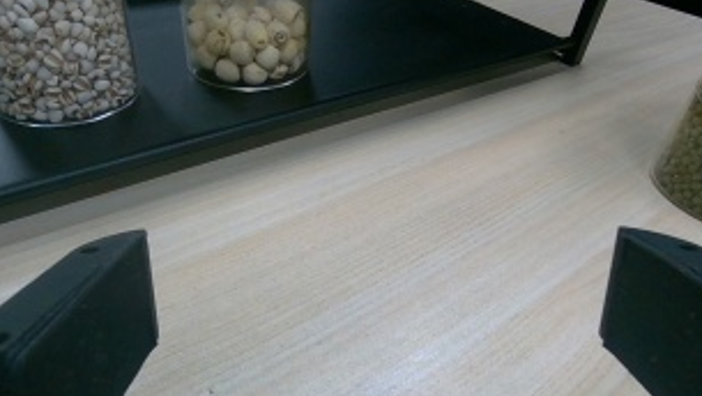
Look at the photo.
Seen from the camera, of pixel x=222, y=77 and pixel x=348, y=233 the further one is pixel x=222, y=77.
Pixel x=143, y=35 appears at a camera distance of 28 centimeters.
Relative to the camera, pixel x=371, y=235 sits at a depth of 18 centimeters.
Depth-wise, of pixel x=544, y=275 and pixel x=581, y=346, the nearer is pixel x=581, y=346.
